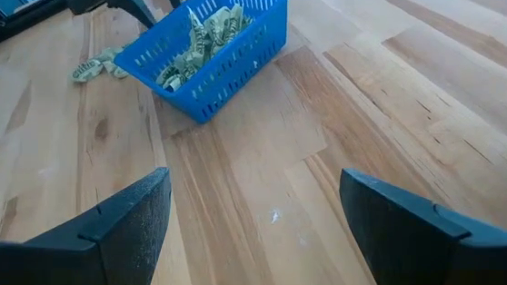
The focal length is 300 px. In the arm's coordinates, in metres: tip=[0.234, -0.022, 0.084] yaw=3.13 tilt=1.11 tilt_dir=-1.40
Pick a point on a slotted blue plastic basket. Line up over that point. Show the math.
Slotted blue plastic basket: at (145, 58)
Going straight down, the gripper lands at: (309, 260)
Error right in the image ≈ -0.130 m
Error up in the image ≈ 0.208 m
Image right, in the arm's axes = (cos(yaw), sin(yaw)) = (cos(3.13), sin(3.13)) = (-1.000, 0.012)
Image up, in the arm's axes = (-sin(yaw), cos(yaw)) = (-0.012, -1.000)
Move = error right · image right + error up · image up = -0.130 · (-1.000, 0.012) + 0.208 · (-0.012, -1.000) = (0.128, -0.210) m
Target = tip + move = (0.234, -0.022) + (0.128, -0.210) = (0.362, -0.232) m
Distance to move = √(0.128² + (-0.210)²) = 0.246 m
Lined up before moving (within 0.02 m)? 0.246 ≥ 0.02, so no
